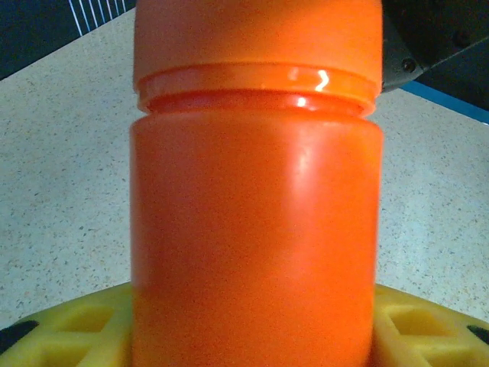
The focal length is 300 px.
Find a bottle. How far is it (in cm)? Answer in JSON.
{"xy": [256, 229], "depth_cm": 4.8}
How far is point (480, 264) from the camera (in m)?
0.359
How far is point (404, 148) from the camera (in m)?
0.457
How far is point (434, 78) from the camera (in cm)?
56.8
